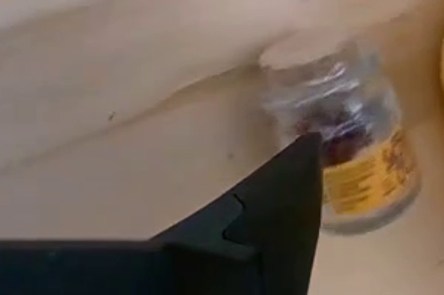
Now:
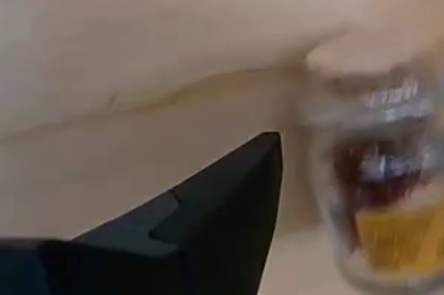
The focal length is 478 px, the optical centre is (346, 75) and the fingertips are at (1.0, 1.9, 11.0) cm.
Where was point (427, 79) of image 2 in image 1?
[352, 61]
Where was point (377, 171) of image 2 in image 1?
[326, 135]
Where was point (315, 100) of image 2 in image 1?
[271, 90]
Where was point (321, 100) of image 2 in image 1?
[276, 89]
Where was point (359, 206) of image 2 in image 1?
[318, 164]
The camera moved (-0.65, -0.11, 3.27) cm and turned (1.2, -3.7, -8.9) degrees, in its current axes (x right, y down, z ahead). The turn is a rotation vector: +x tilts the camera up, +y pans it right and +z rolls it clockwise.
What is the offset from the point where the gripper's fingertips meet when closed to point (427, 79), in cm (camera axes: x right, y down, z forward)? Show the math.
In image 1: (352, 61)
Lens distortion: small
With the camera's turn undone = (352, 61) rotated by (-1.2, 3.7, 8.9) degrees = (384, 74)
Shift in x = 384 - 427 = -43 px
Pixels from centre = 384 - 346 = 38 px
Depth = (focal length * move right - pixels from centre * move ahead) / shift = (478 * (-0.65) - 38 * 3.27) / (-43) = (-310.7 - 124.26) / (-43) = -434.96 / (-43) = 10.1 cm
Right of the camera = (x - centre x) * depth / focal length = (427 - 346) * 10.1 / 478 = 1.7 cm
Down from the camera = (y - centre y) * depth / focal length = (79 - 75) * 10.1 / 478 = 0.1 cm
From the fingertips = (right, down, depth) - fingertips = (1.7, 0.1, 10.1) - (1.0, 1.9, 11.0) = (0.7, -1.8, -0.9) cm
Between the fingers? no
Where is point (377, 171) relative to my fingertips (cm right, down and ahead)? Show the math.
In image 1: (326, 135)
Lens distortion: small
With the camera's turn undone = (326, 135) rotated by (-1.2, 3.7, 8.9) degrees = (347, 144)
Shift in x = 347 - 377 = -30 px
Pixels from centre = 347 - 346 = 1 px
Depth = (focal length * move right - pixels from centre * move ahead) / shift = (478 * (-0.65) - 1 * 3.27) / (-30) = (-310.7 - 3.27) / (-30) = -313.97 / (-30) = 10.5 cm
Right of the camera = (x - centre x) * depth / focal length = (377 - 346) * 10.5 / 478 = 0.7 cm
Down from the camera = (y - centre y) * depth / focal length = (171 - 75) * 10.5 / 478 = 2.1 cm
From the fingertips = (right, down, depth) - fingertips = (0.7, 2.1, 10.5) - (1.0, 1.9, 11.0) = (-0.3, 0.2, -0.5) cm
Between the fingers? yes
